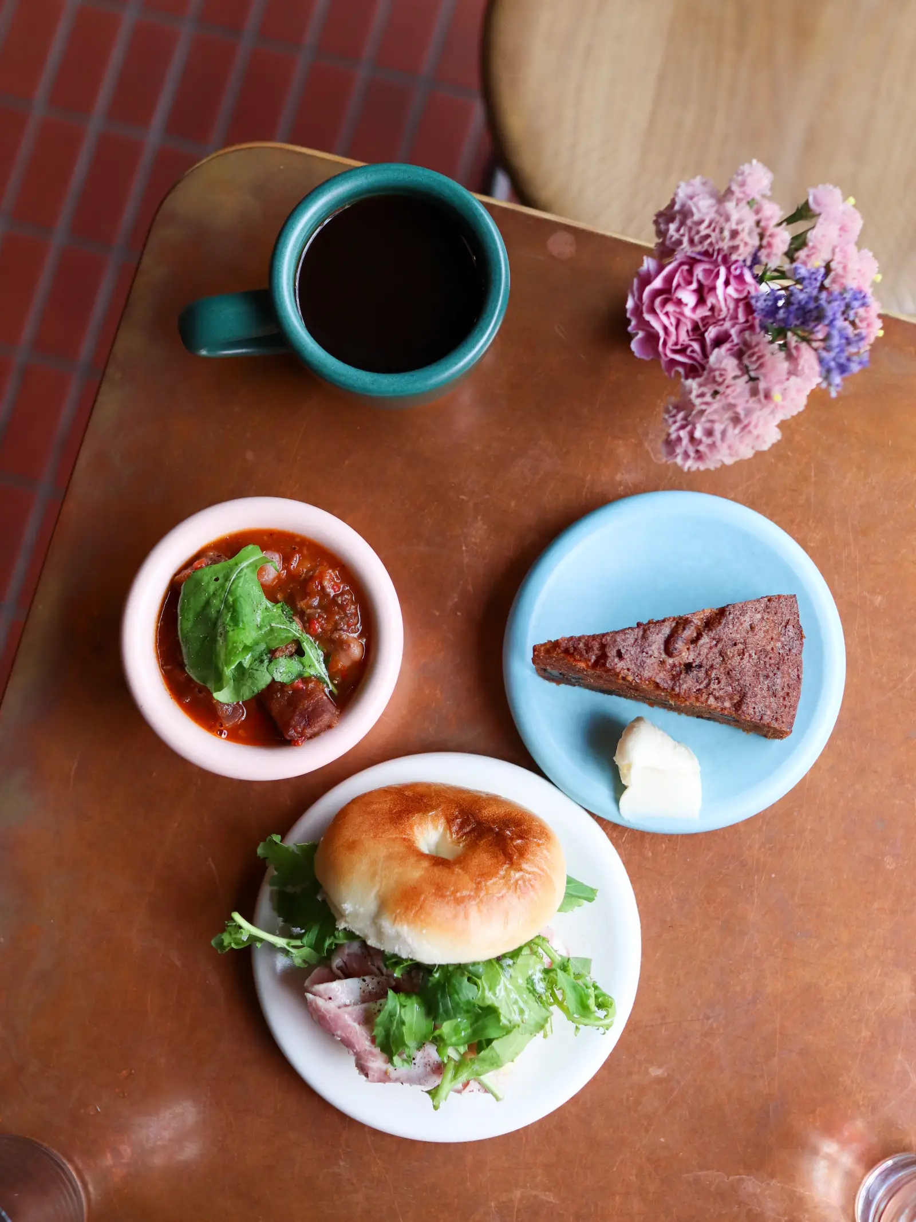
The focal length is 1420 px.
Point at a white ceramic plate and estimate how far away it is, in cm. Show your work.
Position in the image: (573, 929)
Edge pixels: (346, 1112), (595, 823)
Span in the image = sqrt((595 - 346)^2 + (1112 - 823)^2) = 381 px
True span: about 16.5 cm
Depth = focal length * true span / span in the image = 1420 * 16.5 / 381 = 61.5 cm
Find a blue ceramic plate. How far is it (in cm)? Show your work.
Position in the image: (660, 586)
Edge pixels: (581, 520), (772, 803)
Span in the image = sqrt((772 - 581)^2 + (803 - 520)^2) = 341 px
True span: about 15.3 cm
Depth = focal length * true span / span in the image = 1420 * 15.3 / 341 = 63.7 cm
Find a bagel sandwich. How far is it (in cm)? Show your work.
Position in the image: (429, 933)
Edge pixels: (260, 848), (608, 1024)
Span in the image = sqrt((608 - 260)^2 + (1024 - 848)^2) = 390 px
True span: about 15.9 cm
Depth = focal length * true span / span in the image = 1420 * 15.9 / 390 = 57.9 cm
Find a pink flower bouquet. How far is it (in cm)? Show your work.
Position in the image: (751, 311)
Edge pixels: (698, 469), (812, 188)
Span in the image = sqrt((812 - 698)^2 + (469 - 188)^2) = 303 px
True span: about 11.9 cm
Depth = focal length * true span / span in the image = 1420 * 11.9 / 303 = 55.8 cm
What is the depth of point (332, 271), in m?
0.589
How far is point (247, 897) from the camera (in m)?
0.636
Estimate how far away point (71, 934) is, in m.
0.633
